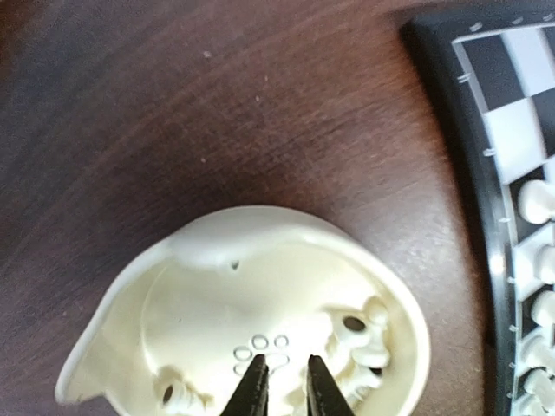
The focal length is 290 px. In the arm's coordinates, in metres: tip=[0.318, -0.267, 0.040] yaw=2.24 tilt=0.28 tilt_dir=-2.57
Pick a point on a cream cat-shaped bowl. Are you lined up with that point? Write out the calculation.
Cream cat-shaped bowl: at (251, 281)
Spot straight below the gripper: (287, 335)
Offset right in the image ≈ -0.014 m
Offset up in the image ≈ 0.025 m
Image right, in the arm's axes = (cos(yaw), sin(yaw)) = (cos(2.24), sin(2.24)) = (-0.620, 0.784)
Image up, in the arm's axes = (-sin(yaw), cos(yaw)) = (-0.784, -0.620)
Move = offset right × image right + offset up × image up = -0.014 × (-0.620, 0.784) + 0.025 × (-0.784, -0.620) = (-0.011, -0.026) m
Goal = tip + move = (0.318, -0.267) + (-0.011, -0.026) = (0.307, -0.293) m
Length of the move = √((-0.011)² + (-0.026)²) = 0.028 m
Lined up (within 0.02 m)? 0.028 ≥ 0.02, so no
